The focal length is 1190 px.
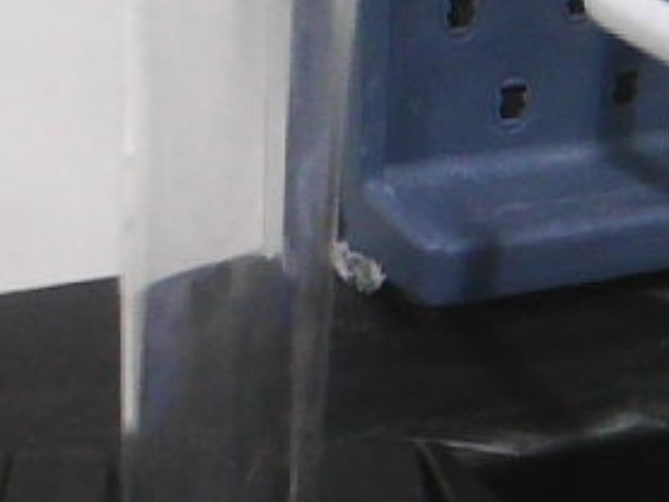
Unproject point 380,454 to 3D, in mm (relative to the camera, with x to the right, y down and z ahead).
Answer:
(4, 19, 110)

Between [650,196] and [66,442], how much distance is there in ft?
1.070

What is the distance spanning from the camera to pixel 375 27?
0.612 m

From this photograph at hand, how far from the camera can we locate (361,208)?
63.9 centimetres

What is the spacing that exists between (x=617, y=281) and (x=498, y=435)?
0.153m

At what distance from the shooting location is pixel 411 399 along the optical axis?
551mm

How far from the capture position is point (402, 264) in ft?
1.997

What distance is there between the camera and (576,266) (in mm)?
611

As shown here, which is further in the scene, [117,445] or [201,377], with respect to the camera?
[117,445]

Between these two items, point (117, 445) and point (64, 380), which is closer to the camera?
point (117, 445)

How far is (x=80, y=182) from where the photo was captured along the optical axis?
0.622m

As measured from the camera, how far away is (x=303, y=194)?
0.095 m

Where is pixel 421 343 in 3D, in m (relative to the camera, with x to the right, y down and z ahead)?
(0.042, 0.046, 0.592)

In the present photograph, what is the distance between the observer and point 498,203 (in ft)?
2.062

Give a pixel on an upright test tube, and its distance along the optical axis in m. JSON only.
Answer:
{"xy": [225, 203], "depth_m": 0.092}

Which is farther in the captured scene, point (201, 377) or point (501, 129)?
point (501, 129)

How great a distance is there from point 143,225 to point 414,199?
1.763ft

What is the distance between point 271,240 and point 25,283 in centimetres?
56.4
